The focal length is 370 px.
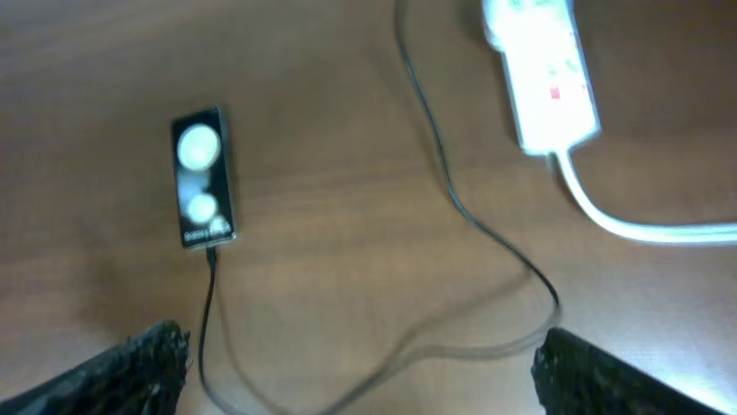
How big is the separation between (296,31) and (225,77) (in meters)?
0.106

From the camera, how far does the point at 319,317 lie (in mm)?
390

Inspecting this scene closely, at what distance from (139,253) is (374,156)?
1.017 feet

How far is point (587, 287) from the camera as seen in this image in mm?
338

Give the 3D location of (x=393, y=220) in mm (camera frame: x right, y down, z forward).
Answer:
(29, 15, 388)

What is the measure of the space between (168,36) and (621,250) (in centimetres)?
58.8

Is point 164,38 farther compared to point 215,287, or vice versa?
point 164,38

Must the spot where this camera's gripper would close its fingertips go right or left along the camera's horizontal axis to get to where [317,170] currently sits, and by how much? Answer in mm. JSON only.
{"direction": "left", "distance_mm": 53}

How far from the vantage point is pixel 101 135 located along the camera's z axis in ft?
1.632

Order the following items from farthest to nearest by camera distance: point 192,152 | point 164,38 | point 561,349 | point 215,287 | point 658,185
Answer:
point 164,38 > point 192,152 > point 215,287 > point 658,185 > point 561,349

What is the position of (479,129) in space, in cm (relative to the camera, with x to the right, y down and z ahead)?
(11.7, -7.8, 38.3)

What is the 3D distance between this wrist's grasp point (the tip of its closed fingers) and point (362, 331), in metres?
0.298

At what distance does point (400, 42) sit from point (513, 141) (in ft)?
0.550

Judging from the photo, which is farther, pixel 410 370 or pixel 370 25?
pixel 370 25

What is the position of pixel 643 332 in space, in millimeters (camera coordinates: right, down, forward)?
(243, 110, 323)

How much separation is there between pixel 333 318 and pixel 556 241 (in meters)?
0.231

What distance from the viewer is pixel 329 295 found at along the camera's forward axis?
39.1 centimetres

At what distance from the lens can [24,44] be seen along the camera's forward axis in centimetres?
55.9

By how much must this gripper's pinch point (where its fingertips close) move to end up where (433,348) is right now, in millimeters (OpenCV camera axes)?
(66, 103, 265)

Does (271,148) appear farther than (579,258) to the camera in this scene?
Yes

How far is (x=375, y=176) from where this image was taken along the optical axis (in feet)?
1.311

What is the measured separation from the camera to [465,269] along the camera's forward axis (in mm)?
365

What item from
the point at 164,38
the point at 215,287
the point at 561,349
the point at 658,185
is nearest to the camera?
the point at 561,349

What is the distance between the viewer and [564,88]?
34.3 centimetres

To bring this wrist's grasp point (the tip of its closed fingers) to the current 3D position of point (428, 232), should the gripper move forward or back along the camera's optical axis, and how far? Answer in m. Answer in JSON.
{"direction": "forward", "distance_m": 0.283}

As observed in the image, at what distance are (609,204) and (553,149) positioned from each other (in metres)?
0.072

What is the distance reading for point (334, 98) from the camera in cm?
42.6
